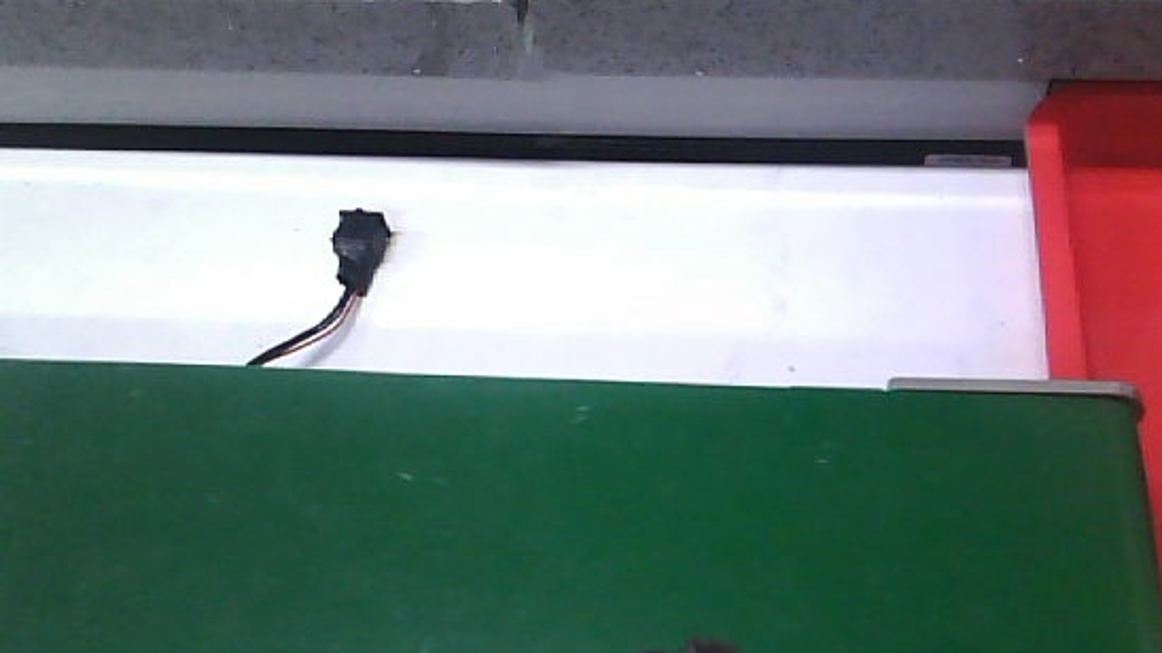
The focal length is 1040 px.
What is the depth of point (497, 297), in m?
0.461
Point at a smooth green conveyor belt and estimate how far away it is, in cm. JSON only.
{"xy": [304, 596], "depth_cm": 31.5}
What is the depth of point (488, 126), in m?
0.503
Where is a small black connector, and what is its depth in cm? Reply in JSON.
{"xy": [361, 238], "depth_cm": 46.9}
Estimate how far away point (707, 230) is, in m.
0.472
